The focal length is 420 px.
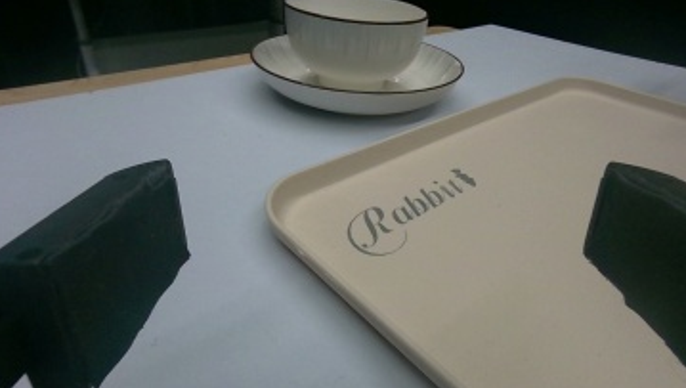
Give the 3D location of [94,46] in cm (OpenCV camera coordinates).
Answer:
(-87.8, -52.1, 148.8)

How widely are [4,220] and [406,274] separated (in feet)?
0.611

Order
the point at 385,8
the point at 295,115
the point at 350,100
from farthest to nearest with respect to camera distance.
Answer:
the point at 385,8 → the point at 295,115 → the point at 350,100

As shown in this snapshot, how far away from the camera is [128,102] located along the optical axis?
1.075 ft

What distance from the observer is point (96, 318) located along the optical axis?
6.2cm

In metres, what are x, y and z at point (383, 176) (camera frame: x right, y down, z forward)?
(0.024, -0.010, 0.247)

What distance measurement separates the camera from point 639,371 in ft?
0.471

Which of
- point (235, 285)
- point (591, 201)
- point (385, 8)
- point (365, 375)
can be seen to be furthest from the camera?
point (385, 8)

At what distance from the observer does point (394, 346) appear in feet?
0.492

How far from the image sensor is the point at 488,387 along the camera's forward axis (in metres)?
0.136

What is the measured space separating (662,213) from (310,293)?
127 mm

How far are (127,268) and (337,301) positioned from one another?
109 millimetres

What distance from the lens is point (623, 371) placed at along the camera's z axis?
143 millimetres

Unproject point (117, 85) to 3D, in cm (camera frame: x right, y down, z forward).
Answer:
(-21.8, -10.6, 40.8)

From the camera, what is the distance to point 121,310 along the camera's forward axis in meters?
0.067

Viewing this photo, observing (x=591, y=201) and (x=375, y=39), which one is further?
(x=375, y=39)

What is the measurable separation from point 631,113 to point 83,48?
5.152 feet

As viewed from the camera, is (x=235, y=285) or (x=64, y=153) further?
(x=64, y=153)

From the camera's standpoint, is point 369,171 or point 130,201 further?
point 369,171

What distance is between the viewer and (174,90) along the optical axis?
352 millimetres

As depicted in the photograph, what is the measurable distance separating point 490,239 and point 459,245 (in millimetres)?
18

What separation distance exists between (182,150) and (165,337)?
5.67 inches

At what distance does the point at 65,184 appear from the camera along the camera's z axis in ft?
0.735
